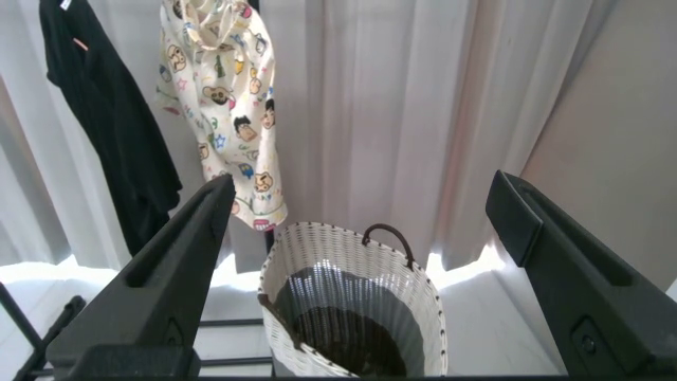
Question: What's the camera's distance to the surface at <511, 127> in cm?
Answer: Close to 116 cm.

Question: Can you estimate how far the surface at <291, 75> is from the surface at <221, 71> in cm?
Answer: roughly 40 cm

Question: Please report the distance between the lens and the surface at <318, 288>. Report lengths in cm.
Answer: Roughly 101 cm.

